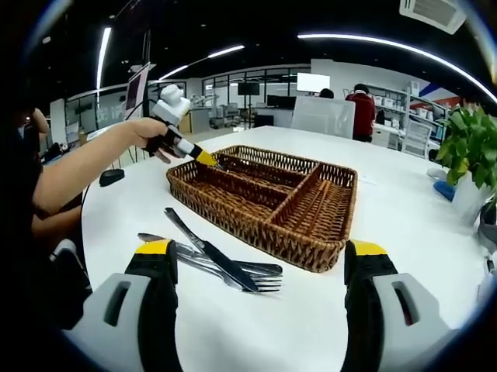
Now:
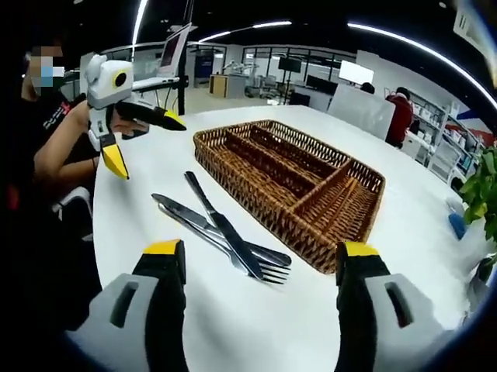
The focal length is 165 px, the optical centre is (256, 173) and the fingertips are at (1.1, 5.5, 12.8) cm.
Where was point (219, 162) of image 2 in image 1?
[193, 192]
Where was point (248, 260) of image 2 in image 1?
[240, 277]
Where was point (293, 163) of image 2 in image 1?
[264, 181]
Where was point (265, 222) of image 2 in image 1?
[248, 240]
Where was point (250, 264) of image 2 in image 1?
[243, 280]
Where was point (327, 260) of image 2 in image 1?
[315, 258]
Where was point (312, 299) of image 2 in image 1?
[312, 299]
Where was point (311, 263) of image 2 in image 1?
[302, 266]
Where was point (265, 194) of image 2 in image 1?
[240, 212]
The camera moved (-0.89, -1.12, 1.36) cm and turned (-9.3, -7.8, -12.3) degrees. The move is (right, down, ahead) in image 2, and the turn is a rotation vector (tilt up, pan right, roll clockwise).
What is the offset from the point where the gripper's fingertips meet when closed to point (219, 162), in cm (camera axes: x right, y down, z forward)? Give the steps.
In image 1: (193, 192)
Lens distortion: small
Corrected for the turn = (193, 192) rotated by (9.3, 7.8, 12.3) degrees = (218, 154)
Disparity in y = 154 - 162 = -8 px, too small to triangulate
Estimated depth ≈ 25.7 cm
Right of the camera ≈ -5.9 cm
Down from the camera ≈ -1.8 cm
Offset = (right, down, depth) - fingertips = (-5.9, -1.8, 25.7) - (1.1, 5.5, 12.8) = (-7.0, -7.3, 12.9) cm
Between the fingers? no
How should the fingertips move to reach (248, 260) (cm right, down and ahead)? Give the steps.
In image 1: (240, 277)
Lens distortion: too large to triangulate
Estimated depth ≈ 16.6 cm
Right of the camera ≈ -0.9 cm
Down from the camera ≈ 9.8 cm
Offset = (right, down, depth) - fingertips = (-0.9, 9.8, 16.6) - (1.1, 5.5, 12.8) = (-2.0, 4.3, 3.8) cm
Between the fingers? no
